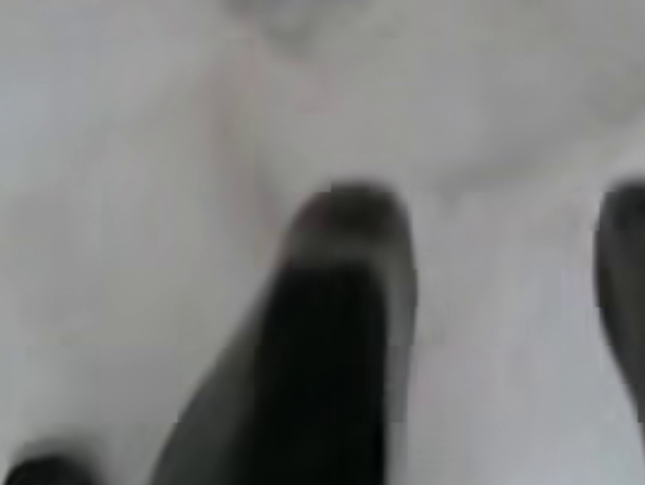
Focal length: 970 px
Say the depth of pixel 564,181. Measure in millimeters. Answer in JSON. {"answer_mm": 672}
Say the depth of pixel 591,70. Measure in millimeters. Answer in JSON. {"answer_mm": 694}
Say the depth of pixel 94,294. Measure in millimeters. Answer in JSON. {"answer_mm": 707}
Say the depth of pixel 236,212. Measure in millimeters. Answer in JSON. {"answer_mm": 700}
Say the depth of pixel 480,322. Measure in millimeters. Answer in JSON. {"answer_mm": 660}
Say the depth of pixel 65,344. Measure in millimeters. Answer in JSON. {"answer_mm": 704}
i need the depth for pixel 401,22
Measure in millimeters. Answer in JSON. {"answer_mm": 712}
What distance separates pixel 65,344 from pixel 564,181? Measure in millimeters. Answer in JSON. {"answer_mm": 368}
